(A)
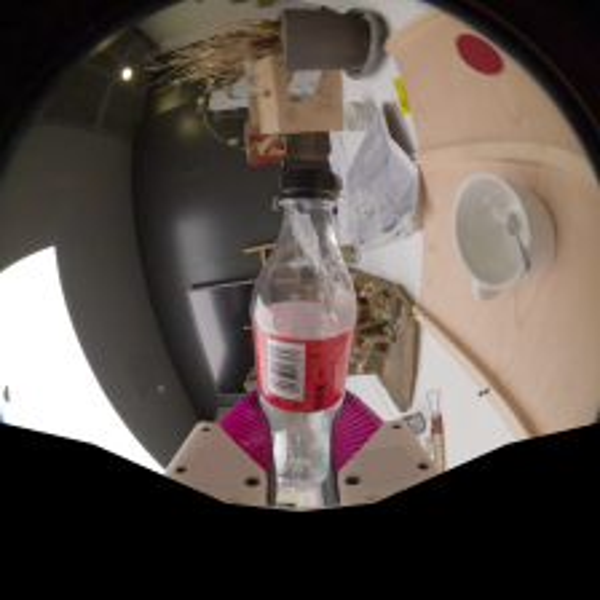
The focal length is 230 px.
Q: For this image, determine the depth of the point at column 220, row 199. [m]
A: 2.16m.
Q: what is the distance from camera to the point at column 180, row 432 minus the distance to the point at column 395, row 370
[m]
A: 1.90m.
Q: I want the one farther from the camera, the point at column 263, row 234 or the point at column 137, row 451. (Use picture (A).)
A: The point at column 263, row 234.
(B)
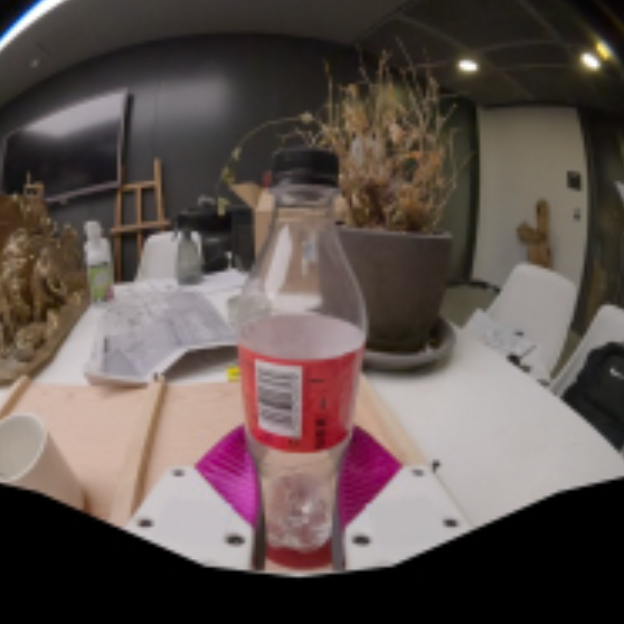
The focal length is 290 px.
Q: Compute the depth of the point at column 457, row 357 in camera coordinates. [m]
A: 0.46m.
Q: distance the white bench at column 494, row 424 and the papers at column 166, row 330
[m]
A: 0.55m.
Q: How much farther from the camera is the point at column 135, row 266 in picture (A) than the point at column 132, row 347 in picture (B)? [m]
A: 1.69m.
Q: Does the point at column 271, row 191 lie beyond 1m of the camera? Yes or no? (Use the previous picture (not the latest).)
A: Yes.
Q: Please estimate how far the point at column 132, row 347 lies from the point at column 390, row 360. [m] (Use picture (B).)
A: 0.42m.
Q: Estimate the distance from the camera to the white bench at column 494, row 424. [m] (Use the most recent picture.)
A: 0.30m.
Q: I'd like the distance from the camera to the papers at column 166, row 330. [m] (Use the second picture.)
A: 0.50m.
